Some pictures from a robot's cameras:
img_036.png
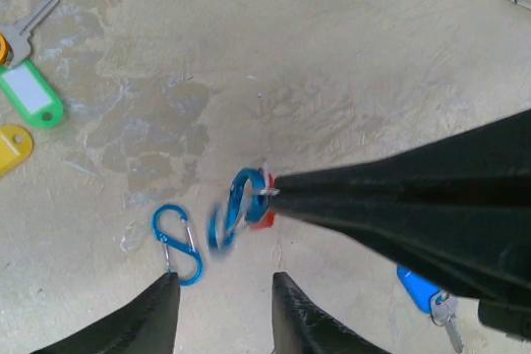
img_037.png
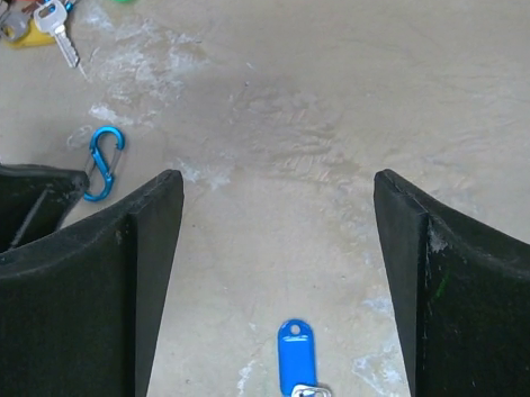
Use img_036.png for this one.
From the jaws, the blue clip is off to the left as seen in the photo.
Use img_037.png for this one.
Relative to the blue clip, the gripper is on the right.
